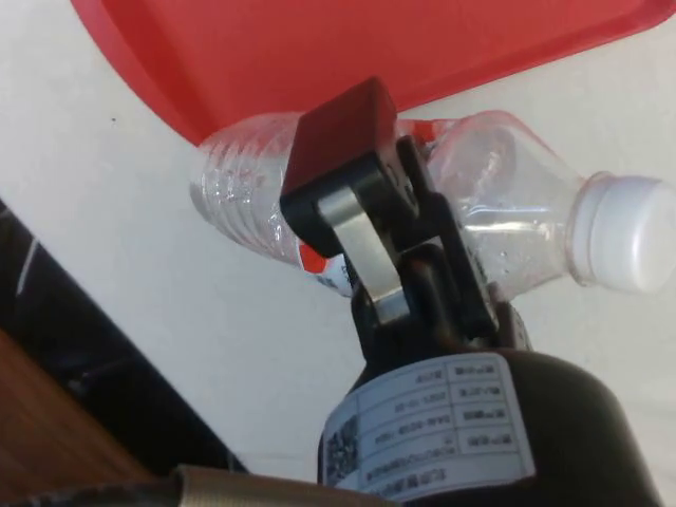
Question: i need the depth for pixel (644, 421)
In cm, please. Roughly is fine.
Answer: 67

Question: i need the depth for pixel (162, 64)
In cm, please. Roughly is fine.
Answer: 46

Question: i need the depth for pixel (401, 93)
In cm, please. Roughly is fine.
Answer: 47

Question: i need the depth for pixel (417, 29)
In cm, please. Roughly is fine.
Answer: 44

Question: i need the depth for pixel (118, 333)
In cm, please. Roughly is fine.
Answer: 71

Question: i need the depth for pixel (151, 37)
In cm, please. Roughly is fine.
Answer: 45

